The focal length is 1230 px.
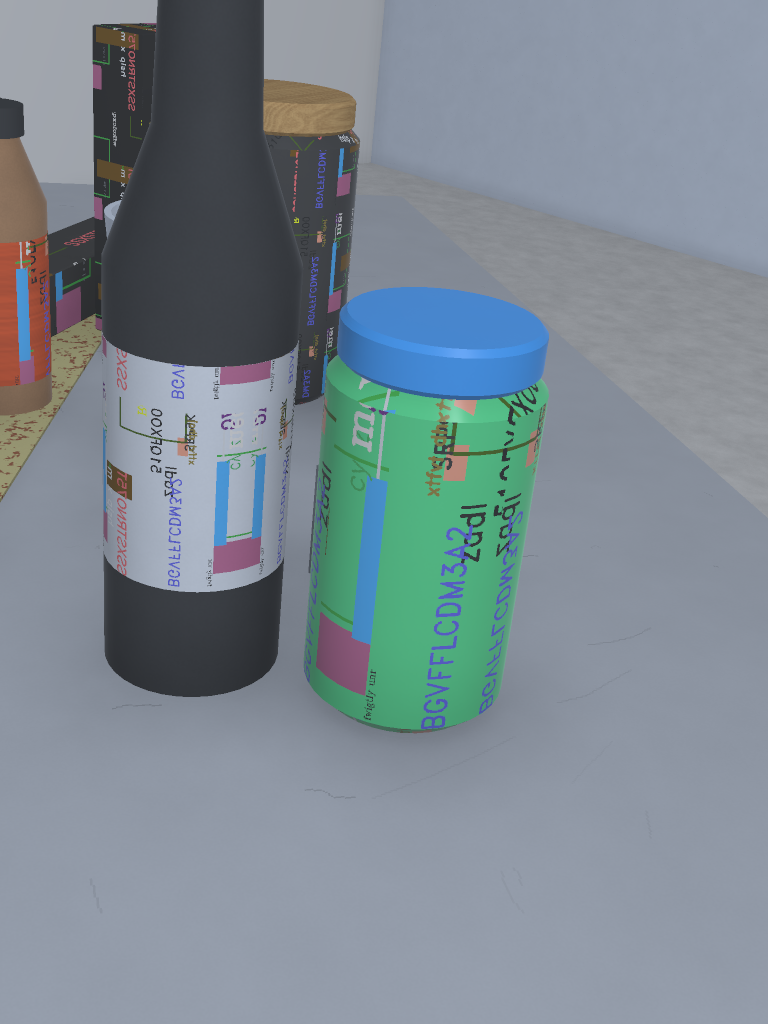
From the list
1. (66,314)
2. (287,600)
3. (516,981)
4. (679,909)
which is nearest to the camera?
(516,981)

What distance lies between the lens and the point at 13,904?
31.7 centimetres

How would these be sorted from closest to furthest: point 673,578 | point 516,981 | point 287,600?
point 516,981 → point 287,600 → point 673,578

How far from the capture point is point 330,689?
396mm

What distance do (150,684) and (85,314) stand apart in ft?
1.244

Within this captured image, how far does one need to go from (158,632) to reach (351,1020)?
14.5cm

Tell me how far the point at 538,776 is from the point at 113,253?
20.3 cm

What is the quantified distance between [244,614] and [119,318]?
4.08 inches

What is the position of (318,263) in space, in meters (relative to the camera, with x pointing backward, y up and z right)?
(-0.607, 0.122, -0.032)

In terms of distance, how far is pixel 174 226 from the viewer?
1.120 feet

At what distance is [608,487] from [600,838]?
0.253 metres

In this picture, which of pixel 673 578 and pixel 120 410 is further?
pixel 673 578

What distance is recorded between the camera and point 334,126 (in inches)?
23.03

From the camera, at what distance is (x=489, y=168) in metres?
4.191

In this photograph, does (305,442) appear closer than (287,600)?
No

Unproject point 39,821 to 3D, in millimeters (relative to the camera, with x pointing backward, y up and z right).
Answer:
(-345, -87, -97)

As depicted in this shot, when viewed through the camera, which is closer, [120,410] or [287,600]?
[120,410]

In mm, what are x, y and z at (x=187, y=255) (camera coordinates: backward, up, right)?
(-342, 71, -55)

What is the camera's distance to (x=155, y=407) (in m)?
0.360

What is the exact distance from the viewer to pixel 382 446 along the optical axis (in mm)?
351

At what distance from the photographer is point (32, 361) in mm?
588

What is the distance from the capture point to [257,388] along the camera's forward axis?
14.33 inches

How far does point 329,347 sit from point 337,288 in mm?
31
